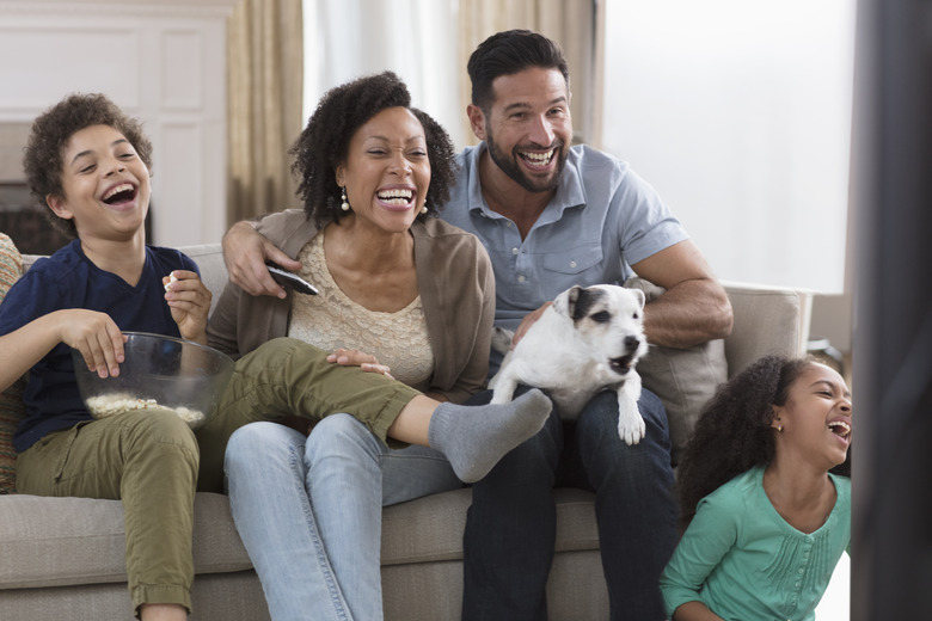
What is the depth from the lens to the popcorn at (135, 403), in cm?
304.5
